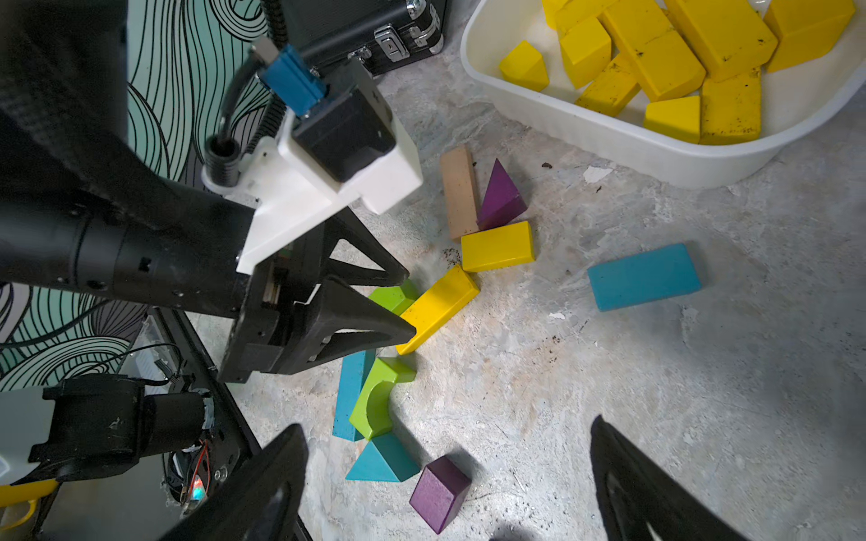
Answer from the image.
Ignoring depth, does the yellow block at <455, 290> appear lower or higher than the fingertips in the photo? In the photo, the yellow block at <455, 290> appears higher than the fingertips.
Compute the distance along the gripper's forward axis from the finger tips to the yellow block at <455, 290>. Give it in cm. Looking down the gripper's axis, the fingertips are behind the yellow block at <455, 290> by 16.7 cm.
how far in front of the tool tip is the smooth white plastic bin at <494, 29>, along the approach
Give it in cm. Along where the gripper points, the separation between its tips and the smooth white plastic bin is 27.7 cm.
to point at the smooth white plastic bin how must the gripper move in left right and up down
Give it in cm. To center the smooth white plastic bin on the tool axis, the gripper moves 4.6 cm right and 14.6 cm up.
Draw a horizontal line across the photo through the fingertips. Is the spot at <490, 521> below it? Yes.
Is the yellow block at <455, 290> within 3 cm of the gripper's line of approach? no
